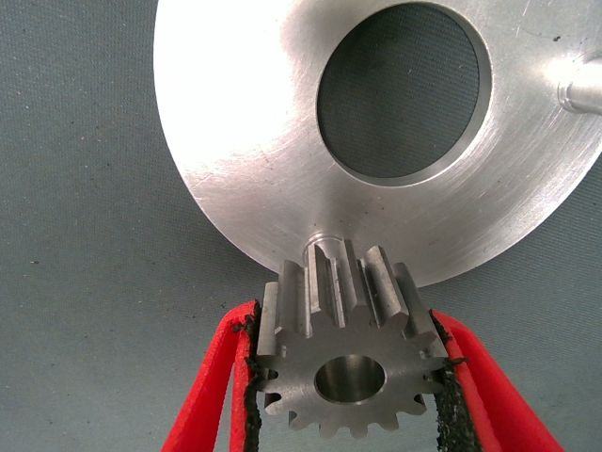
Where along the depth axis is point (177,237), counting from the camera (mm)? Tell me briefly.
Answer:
Maybe 125 mm.
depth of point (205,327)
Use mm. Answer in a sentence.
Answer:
It's roughly 146 mm from the lens.
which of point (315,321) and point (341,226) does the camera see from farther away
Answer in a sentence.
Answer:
That's point (341,226).
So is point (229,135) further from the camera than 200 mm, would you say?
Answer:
no
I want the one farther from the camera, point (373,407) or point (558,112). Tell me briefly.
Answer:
Point (558,112), by depth.
